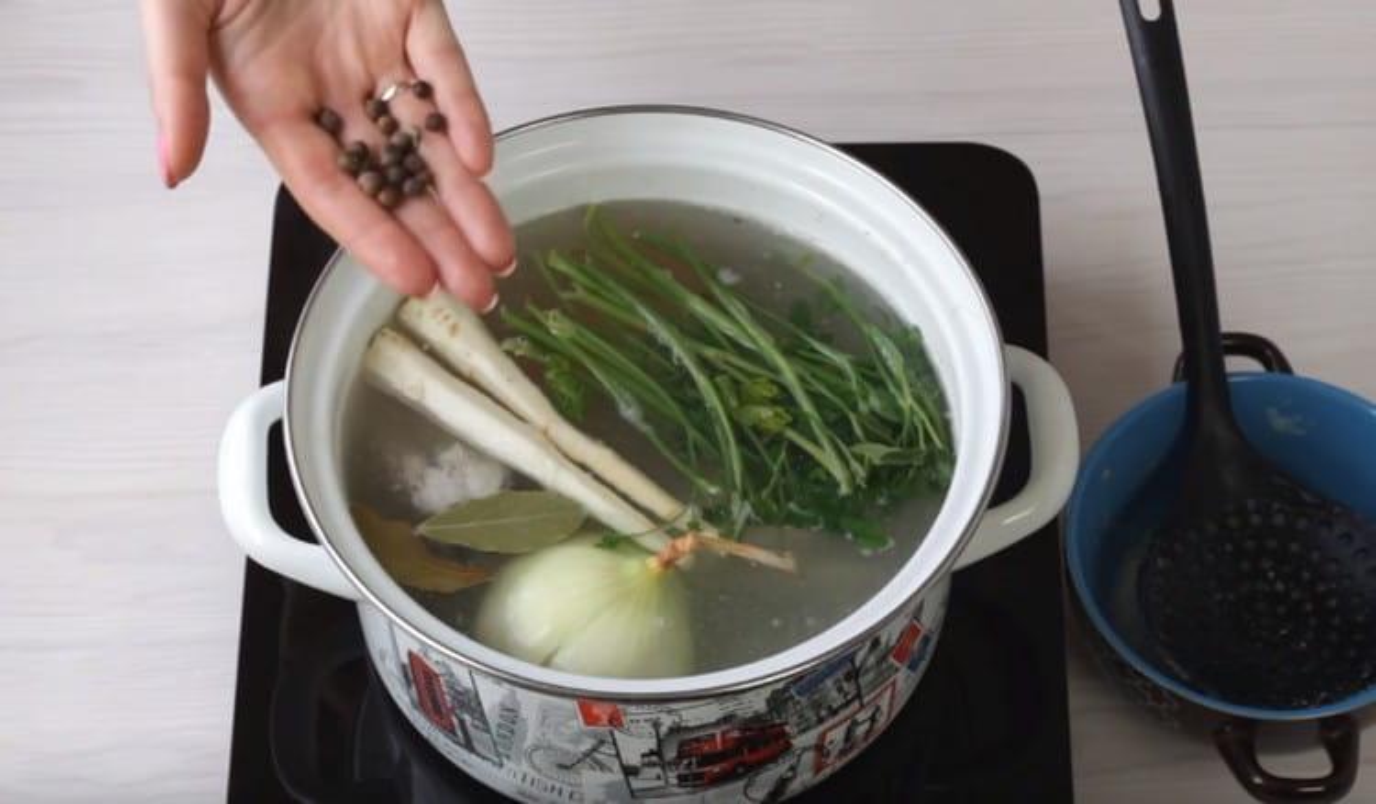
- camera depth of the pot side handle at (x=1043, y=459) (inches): 33.8
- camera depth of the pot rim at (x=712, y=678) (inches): 30.8
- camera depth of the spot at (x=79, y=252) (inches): 41.9
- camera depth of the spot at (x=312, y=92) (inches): 35.3
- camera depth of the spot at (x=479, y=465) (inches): 35.6
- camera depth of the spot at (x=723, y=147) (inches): 36.5
